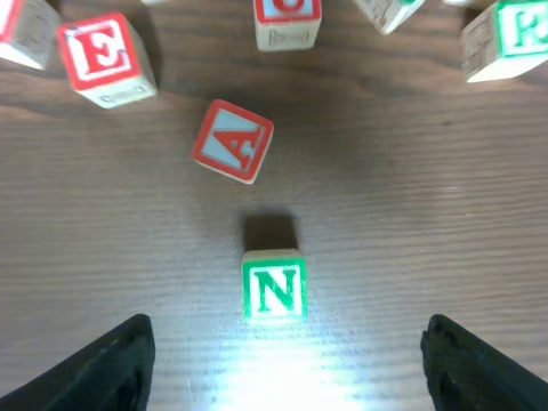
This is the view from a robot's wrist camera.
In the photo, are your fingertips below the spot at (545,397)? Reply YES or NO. NO.
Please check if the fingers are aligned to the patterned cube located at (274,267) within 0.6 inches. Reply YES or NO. NO
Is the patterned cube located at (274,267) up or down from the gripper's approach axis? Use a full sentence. For pointing at the patterned cube located at (274,267), the required vertical shift in the end effector's frame is down.
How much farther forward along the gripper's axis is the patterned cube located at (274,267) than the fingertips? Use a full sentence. Only counting the approach direction, the patterned cube located at (274,267) is forward of the fingertip plane by 0.069 meters.
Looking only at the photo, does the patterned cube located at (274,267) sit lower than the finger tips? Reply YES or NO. NO.
